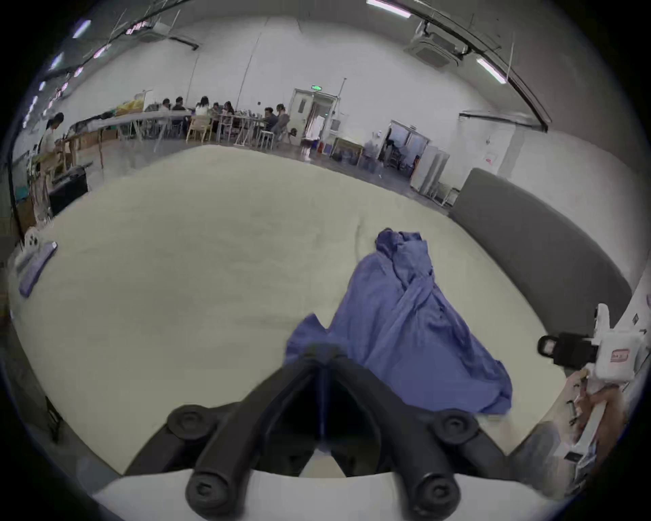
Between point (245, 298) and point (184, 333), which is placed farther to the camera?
point (245, 298)

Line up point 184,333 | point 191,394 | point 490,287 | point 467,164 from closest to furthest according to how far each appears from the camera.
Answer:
1. point 191,394
2. point 184,333
3. point 490,287
4. point 467,164

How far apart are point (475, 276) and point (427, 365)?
0.676 m

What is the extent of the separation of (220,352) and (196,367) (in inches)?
1.54

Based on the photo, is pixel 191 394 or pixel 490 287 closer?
pixel 191 394

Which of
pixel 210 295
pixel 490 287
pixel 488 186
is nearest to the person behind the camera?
pixel 210 295

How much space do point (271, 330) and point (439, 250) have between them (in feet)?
2.322

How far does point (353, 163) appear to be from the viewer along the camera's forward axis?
592.5cm

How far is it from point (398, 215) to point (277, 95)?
23.548 feet

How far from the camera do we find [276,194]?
2.121 ft

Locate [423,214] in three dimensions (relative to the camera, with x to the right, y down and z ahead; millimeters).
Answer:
(643, -308, 1131)

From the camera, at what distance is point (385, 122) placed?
18.128 ft

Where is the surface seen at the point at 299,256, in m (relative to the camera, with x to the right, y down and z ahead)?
(-0.055, -0.009, 0.409)

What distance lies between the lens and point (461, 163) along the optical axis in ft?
19.842

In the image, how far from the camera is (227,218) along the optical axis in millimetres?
439

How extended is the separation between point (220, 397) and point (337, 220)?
0.558m

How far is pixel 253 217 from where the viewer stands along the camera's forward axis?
1.567ft

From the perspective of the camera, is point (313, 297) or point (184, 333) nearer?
point (184, 333)

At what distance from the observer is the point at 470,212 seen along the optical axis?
1.117 m

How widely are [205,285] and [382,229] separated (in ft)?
1.922

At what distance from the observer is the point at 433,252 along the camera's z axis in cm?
65.7

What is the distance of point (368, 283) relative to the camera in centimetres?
37.3

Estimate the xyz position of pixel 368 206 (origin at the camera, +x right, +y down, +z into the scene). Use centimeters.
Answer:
(19.7, -25.1, 84.3)
